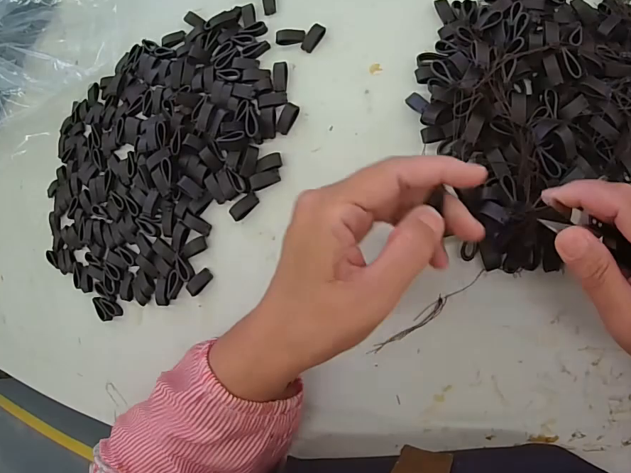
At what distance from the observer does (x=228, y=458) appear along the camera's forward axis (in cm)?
23.8

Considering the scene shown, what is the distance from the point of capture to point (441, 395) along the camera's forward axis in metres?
0.275

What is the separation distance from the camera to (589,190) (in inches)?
7.19

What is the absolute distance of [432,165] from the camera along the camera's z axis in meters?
0.194

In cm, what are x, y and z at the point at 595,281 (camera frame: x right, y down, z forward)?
(13.5, 2.6, 18.2)

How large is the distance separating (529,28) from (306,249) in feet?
0.705

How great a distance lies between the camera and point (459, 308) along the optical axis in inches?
10.82

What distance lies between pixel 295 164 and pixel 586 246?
201 mm

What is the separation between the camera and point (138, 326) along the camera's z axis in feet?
1.116

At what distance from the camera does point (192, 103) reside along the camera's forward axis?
0.330m

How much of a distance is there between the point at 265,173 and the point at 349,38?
12.0cm

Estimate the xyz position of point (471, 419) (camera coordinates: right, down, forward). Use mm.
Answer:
(98, 130, 268)

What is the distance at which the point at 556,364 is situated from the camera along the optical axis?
255mm

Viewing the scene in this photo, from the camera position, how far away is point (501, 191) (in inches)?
9.76

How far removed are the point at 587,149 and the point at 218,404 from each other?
27.2 centimetres

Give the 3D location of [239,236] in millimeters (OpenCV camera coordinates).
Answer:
(-56, 1, 318)
